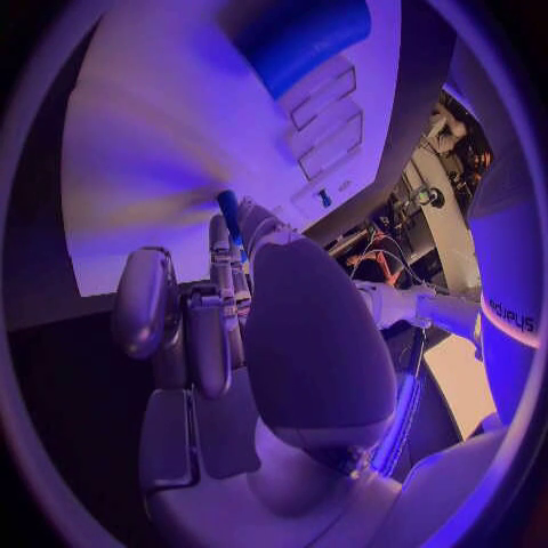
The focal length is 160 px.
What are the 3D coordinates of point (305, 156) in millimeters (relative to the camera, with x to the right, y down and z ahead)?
(30, -79, 114)

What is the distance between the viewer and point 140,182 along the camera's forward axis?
0.078m

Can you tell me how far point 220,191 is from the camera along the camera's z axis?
0.434ft

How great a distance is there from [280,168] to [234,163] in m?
0.051

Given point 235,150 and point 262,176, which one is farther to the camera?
point 262,176

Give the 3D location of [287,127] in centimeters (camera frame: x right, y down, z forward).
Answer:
(1.4, -9.5, 10.3)

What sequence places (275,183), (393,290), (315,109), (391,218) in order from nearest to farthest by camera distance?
(315,109) → (275,183) → (393,290) → (391,218)

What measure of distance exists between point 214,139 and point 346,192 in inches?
10.13

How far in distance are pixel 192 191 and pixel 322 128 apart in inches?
4.55

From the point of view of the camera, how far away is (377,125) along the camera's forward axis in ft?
0.407

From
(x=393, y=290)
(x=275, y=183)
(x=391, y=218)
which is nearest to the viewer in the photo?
(x=275, y=183)

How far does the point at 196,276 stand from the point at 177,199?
0.178m

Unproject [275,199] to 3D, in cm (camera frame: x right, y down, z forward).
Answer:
(0.8, -7.5, 18.6)

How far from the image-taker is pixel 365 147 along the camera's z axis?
6.17 inches

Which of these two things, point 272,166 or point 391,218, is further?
point 391,218

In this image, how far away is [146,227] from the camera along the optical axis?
4.48 inches

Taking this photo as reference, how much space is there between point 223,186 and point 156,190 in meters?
0.058

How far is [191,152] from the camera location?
0.086m

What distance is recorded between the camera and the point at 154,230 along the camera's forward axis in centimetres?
12.3

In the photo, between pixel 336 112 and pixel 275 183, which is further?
pixel 275 183

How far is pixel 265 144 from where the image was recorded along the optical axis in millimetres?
110

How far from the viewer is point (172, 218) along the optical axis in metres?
0.126

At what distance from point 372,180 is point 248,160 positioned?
0.299 meters
